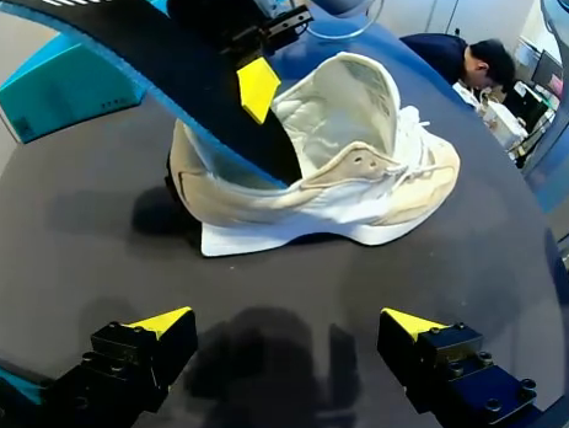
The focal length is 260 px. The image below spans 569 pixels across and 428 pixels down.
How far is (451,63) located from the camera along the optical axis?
737mm

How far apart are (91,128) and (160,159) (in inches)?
7.21

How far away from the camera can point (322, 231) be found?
22.7 cm

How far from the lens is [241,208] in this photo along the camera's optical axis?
18.4 cm

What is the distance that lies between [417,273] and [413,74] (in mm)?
464

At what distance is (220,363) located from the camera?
0.176m

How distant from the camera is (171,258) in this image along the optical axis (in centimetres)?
22.1

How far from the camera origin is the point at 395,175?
18.7 centimetres

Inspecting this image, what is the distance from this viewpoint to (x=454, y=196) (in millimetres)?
279

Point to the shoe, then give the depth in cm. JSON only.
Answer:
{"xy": [371, 176], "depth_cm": 17.7}

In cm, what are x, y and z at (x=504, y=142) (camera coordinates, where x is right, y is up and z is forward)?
(184.3, 60.6, 153.7)

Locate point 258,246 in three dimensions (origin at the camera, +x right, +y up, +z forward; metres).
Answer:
(-0.022, -0.028, 0.222)

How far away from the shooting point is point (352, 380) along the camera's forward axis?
0.172 meters

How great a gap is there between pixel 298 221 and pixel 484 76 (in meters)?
1.061

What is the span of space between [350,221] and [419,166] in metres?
0.079

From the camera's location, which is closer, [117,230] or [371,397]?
[371,397]

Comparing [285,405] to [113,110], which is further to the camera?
[113,110]

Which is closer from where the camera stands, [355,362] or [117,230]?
[355,362]
